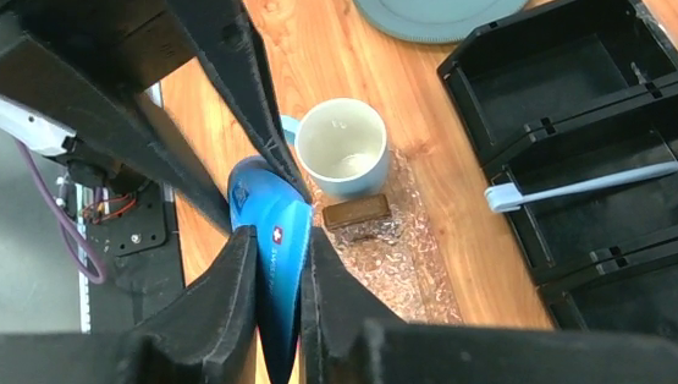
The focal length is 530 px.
Q: Pick the nearer of pixel (149, 210) and pixel (605, 116). Answer in a sentence.
A: Checking pixel (149, 210) against pixel (605, 116), the one with less depth is pixel (605, 116).
Q: Which is nearer in depth, pixel (352, 151) or pixel (601, 339)? Answer in a sentence.
A: Of pixel (352, 151) and pixel (601, 339), the one in front from the camera's view is pixel (601, 339).
Q: the depth at pixel (33, 135)? Tell me briefly.
A: The picture puts pixel (33, 135) at a depth of 0.452 metres.
